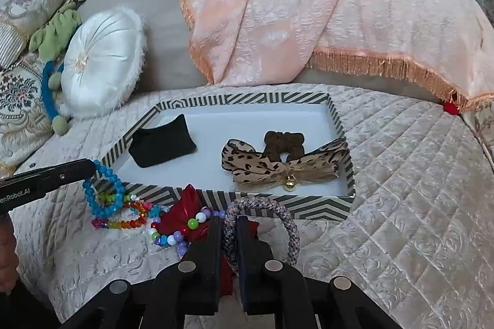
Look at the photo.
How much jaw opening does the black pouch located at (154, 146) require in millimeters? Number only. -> 51
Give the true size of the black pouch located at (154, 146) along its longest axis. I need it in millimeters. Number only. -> 89
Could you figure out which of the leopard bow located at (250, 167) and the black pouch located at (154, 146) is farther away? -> black pouch
